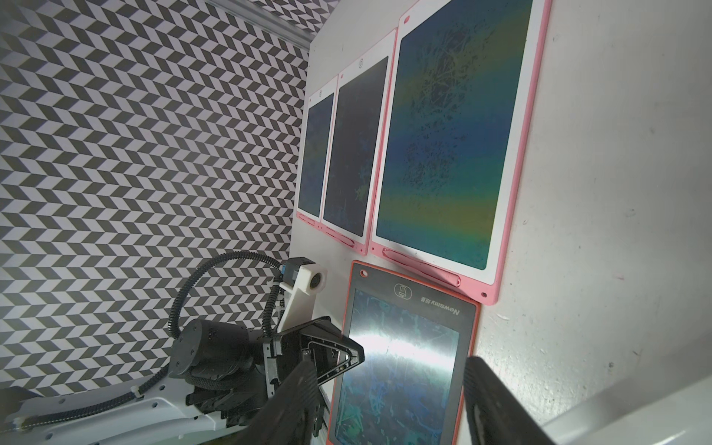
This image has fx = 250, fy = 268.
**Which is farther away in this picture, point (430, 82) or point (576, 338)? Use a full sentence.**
Between point (430, 82) and point (576, 338), the object deeper in the scene is point (430, 82).

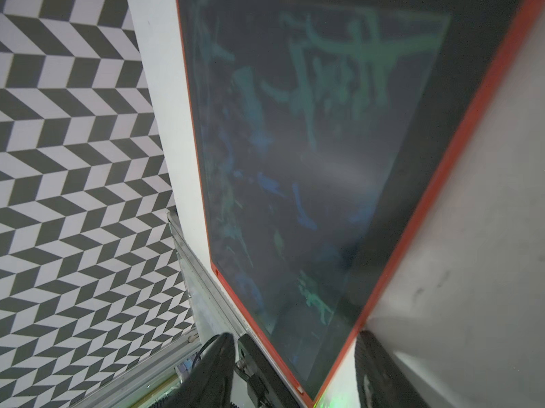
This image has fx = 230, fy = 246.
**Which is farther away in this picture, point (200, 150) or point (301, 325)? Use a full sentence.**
Between point (200, 150) and point (301, 325), the object deeper in the scene is point (200, 150).

